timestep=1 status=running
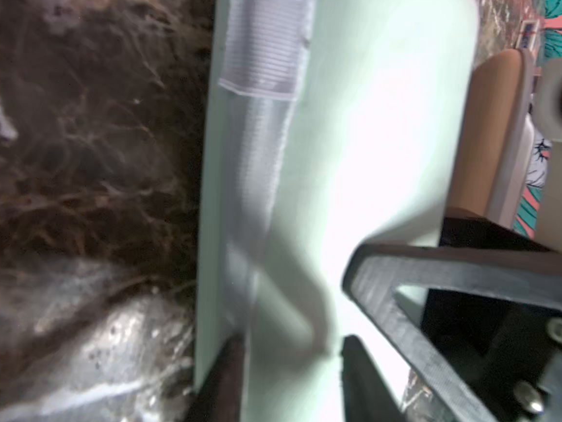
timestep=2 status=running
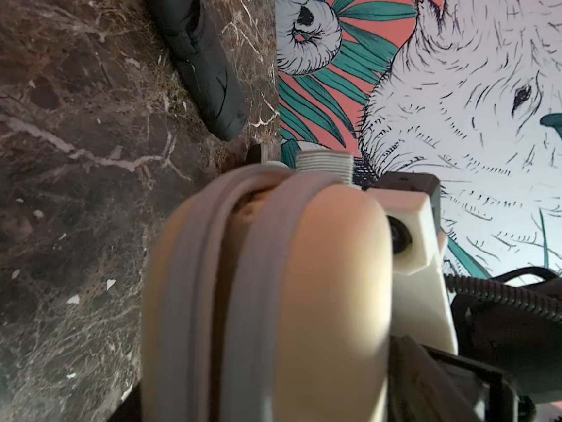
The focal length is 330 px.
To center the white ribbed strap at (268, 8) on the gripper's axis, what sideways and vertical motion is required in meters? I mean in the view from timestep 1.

left 0.005, up 0.084

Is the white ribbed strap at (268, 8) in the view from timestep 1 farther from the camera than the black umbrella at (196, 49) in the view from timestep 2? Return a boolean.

False

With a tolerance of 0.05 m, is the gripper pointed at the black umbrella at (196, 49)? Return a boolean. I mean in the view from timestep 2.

False

